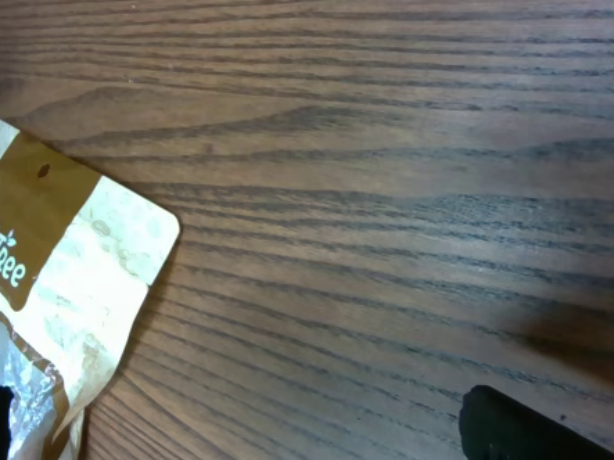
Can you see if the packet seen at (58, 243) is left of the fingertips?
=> Yes.
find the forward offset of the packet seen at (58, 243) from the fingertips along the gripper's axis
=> 98 millimetres.
